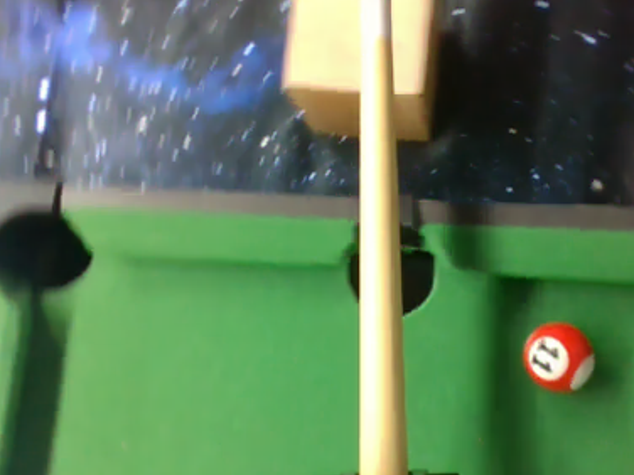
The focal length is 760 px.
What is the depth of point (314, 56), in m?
0.314
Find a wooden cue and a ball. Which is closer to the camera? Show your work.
Wooden cue: pixel (381, 420), depth ≈ 17.1 cm
Ball: pixel (557, 352), depth ≈ 27.2 cm
Depths: 17.1 < 27.2
Answer: wooden cue
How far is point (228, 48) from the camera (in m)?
0.380
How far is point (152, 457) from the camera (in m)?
0.298
